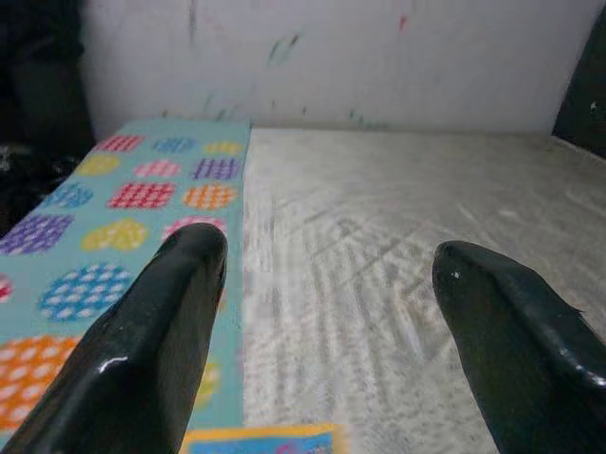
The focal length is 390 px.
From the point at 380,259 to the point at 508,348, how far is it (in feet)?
2.253

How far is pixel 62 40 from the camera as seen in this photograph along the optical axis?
103.1 cm

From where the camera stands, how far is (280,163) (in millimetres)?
1150

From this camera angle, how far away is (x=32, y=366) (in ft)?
1.630

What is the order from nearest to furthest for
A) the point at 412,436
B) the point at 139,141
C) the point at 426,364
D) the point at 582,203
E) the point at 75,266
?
the point at 412,436, the point at 426,364, the point at 75,266, the point at 582,203, the point at 139,141

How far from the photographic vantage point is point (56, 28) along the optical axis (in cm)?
100.3

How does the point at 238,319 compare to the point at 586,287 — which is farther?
the point at 586,287

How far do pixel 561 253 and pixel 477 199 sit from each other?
0.260 metres

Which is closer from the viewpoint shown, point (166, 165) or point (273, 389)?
point (273, 389)

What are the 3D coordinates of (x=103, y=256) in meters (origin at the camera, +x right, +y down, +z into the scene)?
(-0.372, 0.057, 0.704)

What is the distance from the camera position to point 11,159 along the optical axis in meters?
1.103

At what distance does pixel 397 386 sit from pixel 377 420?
59 mm

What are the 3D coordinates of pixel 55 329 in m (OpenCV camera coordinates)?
(-0.361, 0.150, 0.552)

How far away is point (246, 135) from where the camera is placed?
132.1cm

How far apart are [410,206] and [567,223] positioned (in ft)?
1.239

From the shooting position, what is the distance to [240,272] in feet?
2.250

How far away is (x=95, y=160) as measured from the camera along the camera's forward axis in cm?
105.9

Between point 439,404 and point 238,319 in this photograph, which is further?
point 238,319

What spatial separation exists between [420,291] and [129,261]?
20.64 inches

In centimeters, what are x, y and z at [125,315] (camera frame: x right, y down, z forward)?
(-3.0, 1.5, 6.3)

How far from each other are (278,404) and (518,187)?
95.4 cm

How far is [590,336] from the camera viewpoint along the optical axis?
0.203ft

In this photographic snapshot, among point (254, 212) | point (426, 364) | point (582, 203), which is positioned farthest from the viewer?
point (582, 203)
